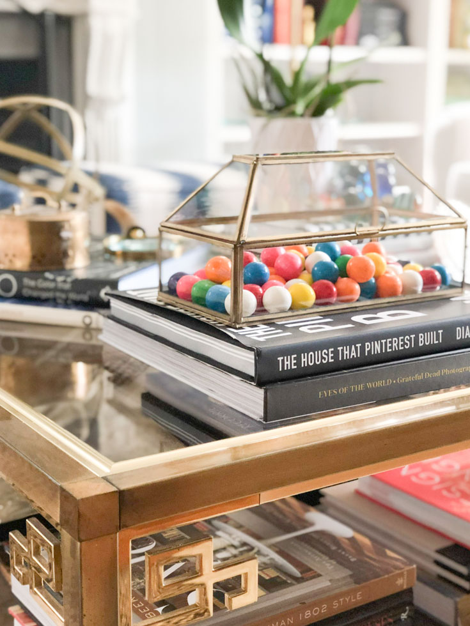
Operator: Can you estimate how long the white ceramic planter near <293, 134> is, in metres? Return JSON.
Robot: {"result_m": 0.13}
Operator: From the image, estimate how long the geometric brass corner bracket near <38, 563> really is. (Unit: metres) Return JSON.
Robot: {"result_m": 0.09}
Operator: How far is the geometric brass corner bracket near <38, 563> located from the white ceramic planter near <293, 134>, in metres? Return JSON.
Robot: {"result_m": 0.95}
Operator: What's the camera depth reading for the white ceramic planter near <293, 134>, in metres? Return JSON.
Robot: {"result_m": 1.83}
